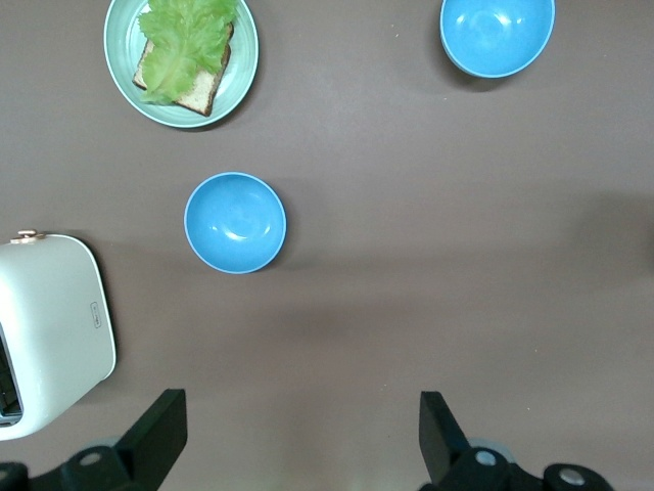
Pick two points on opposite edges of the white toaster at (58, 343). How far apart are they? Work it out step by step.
Actual span: about 24.3 cm
Edge pixels: (58, 234), (58, 415)
Span in pixels = 415 - 234 = 181 px
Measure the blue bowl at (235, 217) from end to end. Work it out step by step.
Actual span: about 13.5 cm
Edge pixels: (199, 186), (271, 259)
Span in pixels = sqrt((271 - 199)^2 + (259 - 186)^2) = 103 px
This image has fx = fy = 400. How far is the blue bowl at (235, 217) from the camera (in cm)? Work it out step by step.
Distance from the camera = focal length * actual span / span in pixels = 400 * 13.5 / 103 = 52.4 cm
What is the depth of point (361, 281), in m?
0.587
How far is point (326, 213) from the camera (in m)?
0.569
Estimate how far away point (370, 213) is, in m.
0.568
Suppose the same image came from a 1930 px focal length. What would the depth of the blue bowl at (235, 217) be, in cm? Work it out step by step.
Distance from the camera = focal length * actual span / span in pixels = 1930 * 13.5 / 103 = 253.0 cm
